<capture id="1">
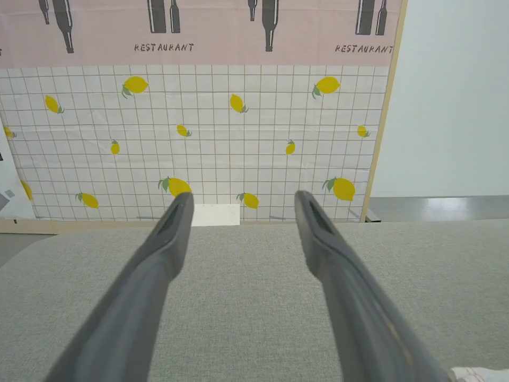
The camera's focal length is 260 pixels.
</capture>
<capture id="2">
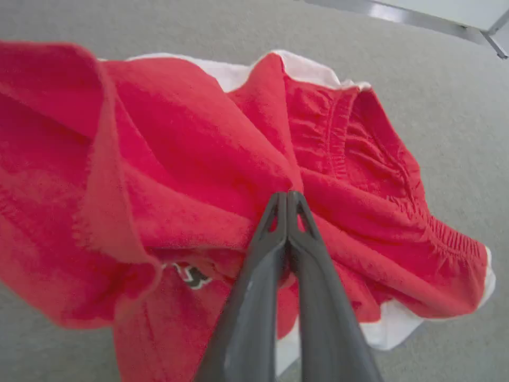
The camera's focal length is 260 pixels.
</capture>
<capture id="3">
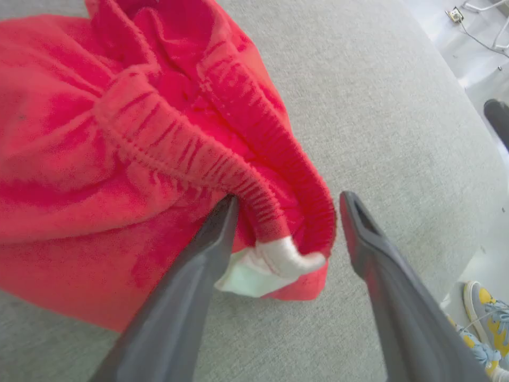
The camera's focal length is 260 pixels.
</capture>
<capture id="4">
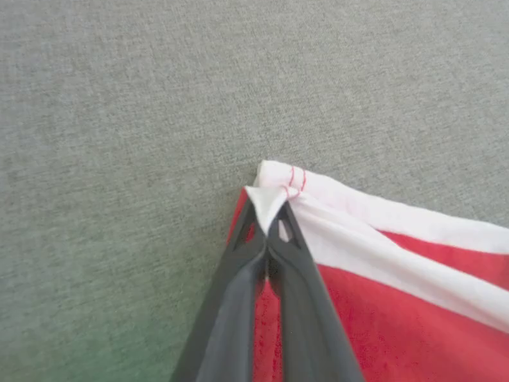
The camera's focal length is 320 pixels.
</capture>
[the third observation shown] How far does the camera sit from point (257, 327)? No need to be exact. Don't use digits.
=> One hundred forty-eight millimetres
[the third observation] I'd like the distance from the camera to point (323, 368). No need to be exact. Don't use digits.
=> One hundred sixty-one millimetres
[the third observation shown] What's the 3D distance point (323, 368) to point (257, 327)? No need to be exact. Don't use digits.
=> Fifty-six millimetres
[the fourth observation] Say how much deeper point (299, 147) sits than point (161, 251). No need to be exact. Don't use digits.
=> Twenty-three millimetres
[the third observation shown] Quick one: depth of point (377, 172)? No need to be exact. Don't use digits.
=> Two hundred twenty-nine millimetres
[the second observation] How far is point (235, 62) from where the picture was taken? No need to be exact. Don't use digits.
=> Two hundred thirteen millimetres
